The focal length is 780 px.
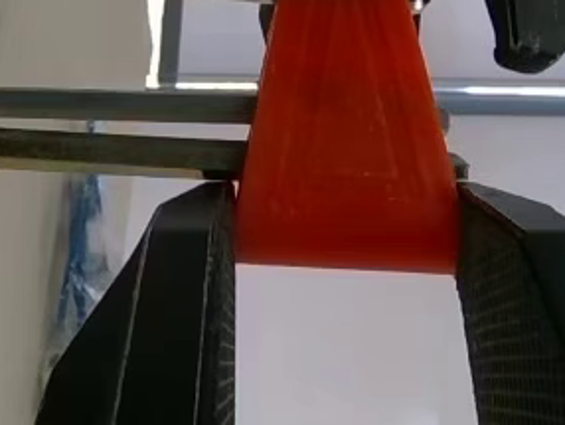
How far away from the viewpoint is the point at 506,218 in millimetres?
82

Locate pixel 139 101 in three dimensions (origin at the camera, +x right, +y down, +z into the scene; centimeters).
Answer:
(-2.0, -1.6, 11.0)

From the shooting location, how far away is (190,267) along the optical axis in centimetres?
7.5

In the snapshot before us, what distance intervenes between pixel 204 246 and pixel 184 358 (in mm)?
15

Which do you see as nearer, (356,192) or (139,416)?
(139,416)

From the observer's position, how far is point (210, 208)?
0.286ft

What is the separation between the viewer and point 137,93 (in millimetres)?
111

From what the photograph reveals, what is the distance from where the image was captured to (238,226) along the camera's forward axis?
9.2cm

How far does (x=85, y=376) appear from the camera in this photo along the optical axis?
6.5 cm

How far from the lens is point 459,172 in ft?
0.335

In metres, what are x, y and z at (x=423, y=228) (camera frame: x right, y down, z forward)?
(0.016, 0.002, 0.093)

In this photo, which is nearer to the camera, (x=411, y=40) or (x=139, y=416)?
(x=139, y=416)

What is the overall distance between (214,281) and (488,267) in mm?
30

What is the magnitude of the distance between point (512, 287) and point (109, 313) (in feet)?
0.126

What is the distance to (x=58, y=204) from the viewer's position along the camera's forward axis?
454 mm

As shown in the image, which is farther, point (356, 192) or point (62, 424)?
point (356, 192)

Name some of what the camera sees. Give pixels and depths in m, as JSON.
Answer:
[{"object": "orange hex key holder", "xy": [344, 107], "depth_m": 0.101}]
